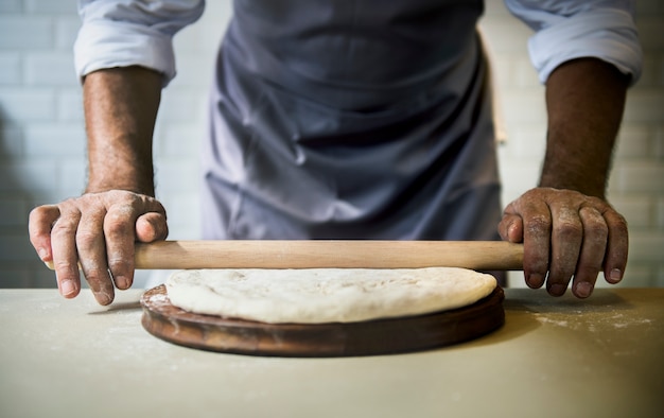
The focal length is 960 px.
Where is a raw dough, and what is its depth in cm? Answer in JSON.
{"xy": [325, 293], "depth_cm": 76.7}
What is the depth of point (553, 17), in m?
1.139
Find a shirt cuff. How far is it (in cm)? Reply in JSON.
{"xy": [589, 42], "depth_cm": 108.4}
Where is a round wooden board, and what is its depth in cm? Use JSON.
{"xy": [319, 332], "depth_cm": 73.2}
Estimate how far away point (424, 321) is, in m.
0.751
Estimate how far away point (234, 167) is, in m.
1.259
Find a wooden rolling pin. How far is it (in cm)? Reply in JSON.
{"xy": [329, 256], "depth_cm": 88.4}
